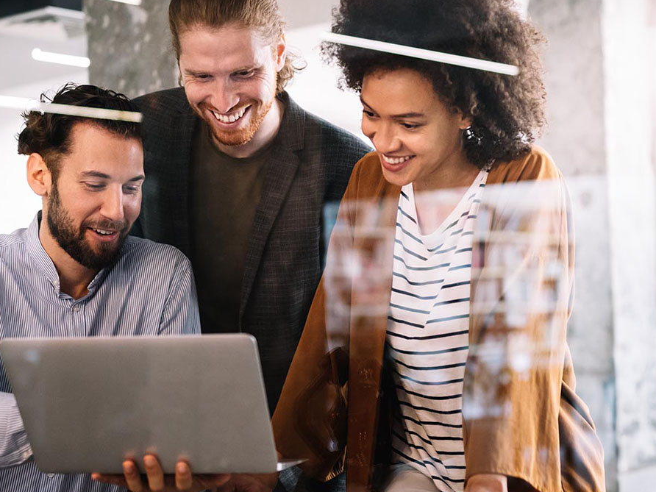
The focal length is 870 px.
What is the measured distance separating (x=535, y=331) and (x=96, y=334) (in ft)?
2.79

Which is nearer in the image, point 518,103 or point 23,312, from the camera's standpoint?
point 518,103

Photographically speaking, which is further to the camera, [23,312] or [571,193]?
[23,312]

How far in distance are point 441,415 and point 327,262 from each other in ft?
1.15

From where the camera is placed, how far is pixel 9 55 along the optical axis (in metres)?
1.94

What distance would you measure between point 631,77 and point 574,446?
0.61 meters

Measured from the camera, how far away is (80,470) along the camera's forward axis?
151 cm

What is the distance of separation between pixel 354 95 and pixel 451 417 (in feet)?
1.94

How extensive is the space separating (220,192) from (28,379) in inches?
20.4

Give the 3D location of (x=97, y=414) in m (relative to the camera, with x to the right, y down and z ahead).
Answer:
(-0.39, 0.28, 1.46)

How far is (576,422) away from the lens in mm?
1445

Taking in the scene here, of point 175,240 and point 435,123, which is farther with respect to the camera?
point 175,240

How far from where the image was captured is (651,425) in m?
1.44

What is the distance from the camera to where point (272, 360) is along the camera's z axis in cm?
167

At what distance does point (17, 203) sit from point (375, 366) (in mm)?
860

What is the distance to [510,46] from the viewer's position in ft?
4.78

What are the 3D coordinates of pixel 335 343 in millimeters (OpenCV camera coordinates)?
(14, 179, 1611)

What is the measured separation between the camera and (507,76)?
4.76 feet

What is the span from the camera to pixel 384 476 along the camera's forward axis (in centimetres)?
157

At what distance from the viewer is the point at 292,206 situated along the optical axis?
5.50 feet

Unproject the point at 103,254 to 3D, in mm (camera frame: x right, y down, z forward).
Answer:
(-453, 18, 1743)
